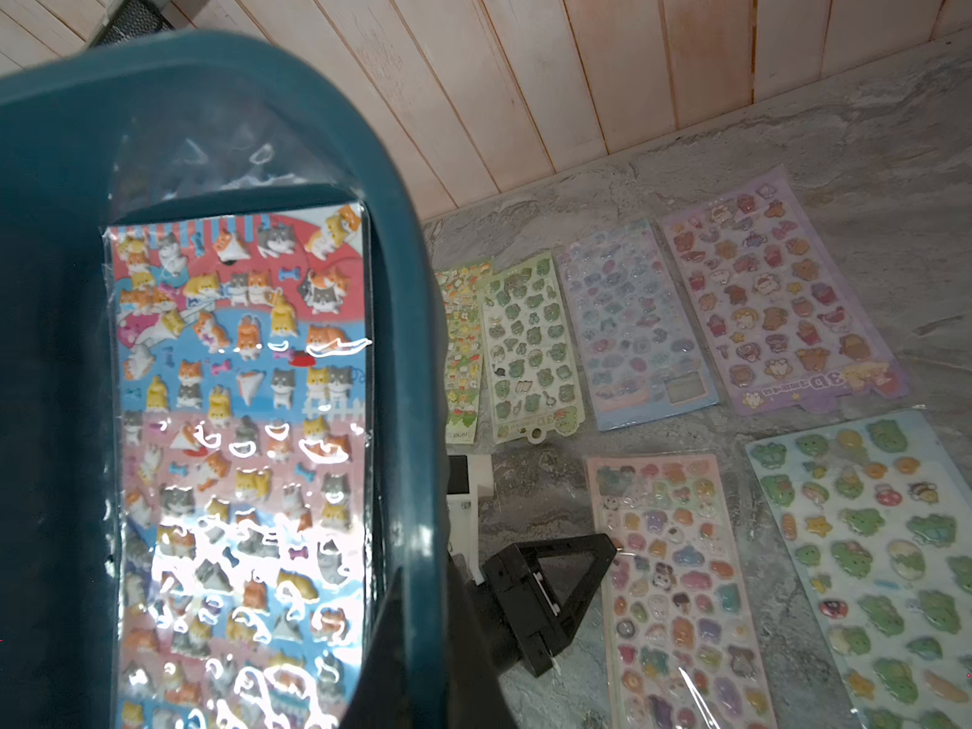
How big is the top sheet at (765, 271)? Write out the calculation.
Actual size ≈ 19.7 cm
Opposite edges: (729, 191), (828, 411)
Size in the image = √((828 - 729)² + (411 - 191)²) = 241 px
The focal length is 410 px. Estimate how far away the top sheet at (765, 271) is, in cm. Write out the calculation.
Depth = focal length × actual size / size in the image = 410 × 19.7 / 241 = 33.5 cm
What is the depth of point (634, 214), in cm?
43.0
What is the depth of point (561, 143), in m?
0.480
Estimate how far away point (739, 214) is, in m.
0.370
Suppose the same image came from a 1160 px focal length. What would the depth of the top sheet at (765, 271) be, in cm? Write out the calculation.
Depth = focal length × actual size / size in the image = 1160 × 19.7 / 241 = 94.8 cm
